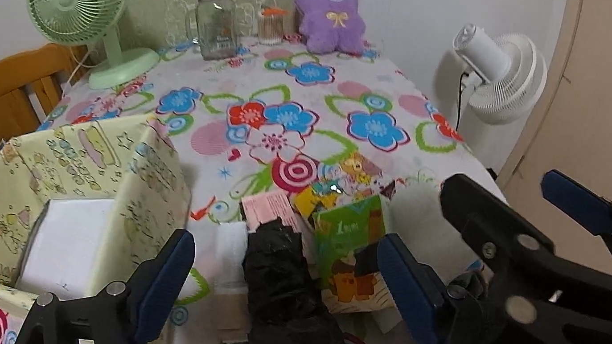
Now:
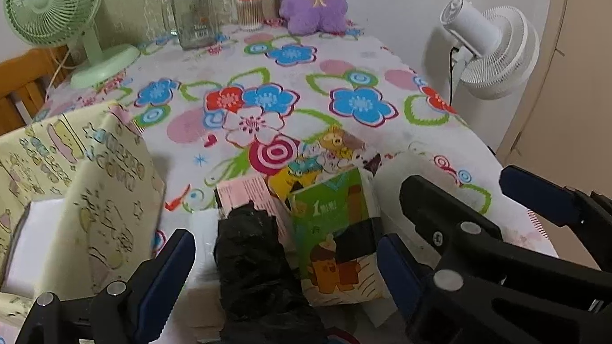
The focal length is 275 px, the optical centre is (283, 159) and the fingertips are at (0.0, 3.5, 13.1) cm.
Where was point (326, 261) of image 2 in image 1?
[345, 274]
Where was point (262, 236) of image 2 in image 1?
[289, 250]
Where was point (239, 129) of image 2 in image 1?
[261, 145]
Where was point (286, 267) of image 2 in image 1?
[308, 278]
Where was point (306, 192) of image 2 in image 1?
[330, 213]
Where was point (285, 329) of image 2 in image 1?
[309, 332]
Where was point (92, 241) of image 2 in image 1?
[135, 249]
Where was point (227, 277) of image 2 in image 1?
[255, 285]
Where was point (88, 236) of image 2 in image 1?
[132, 244]
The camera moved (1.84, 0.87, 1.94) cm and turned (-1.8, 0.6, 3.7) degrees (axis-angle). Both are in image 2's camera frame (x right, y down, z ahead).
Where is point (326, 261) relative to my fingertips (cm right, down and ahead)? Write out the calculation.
Same point in image 1: (345, 274)
Lens distortion: too large to triangulate
Estimated depth ≈ 14.1 cm
Right of the camera ≈ 2.3 cm
Down from the camera ≈ 5.5 cm
From the fingertips = (right, down, depth) - fingertips = (2.3, 5.5, 14.1) - (0.0, 3.5, 13.1) = (2.3, 2.0, 1.0) cm
Would closing now pinch that exact spot? no
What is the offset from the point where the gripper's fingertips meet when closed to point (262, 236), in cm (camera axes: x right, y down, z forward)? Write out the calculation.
Same point in image 1: (289, 250)
Lens distortion: small
Corrected for the turn = (289, 250) rotated by (1.8, -0.6, -3.7) degrees = (292, 240)
Shift in x = 292 - 262 = 30 px
Pixels from centre = 292 - 283 = 9 px
Depth = (focal length · move right - pixels from centre · move ahead) / shift = (275 · 1.84 - 9 · 1.94) / 30 = (506 - 17.46) / 30 = 488.54 / 30 = 16.3 cm
Right of the camera = (x - centre x) · depth / focal length = (262 - 283) · 16.3 / 275 = -1.2 cm
Down from the camera = (y - centre y) · depth / focal length = (236 - 159) · 16.3 / 275 = 4.6 cm
From the fingertips = (right, down, depth) - fingertips = (-1.2, 4.6, 16.3) - (0.0, 3.5, 13.1) = (-1.2, 1.1, 3.2) cm
Would closing now pinch that exact spot? no
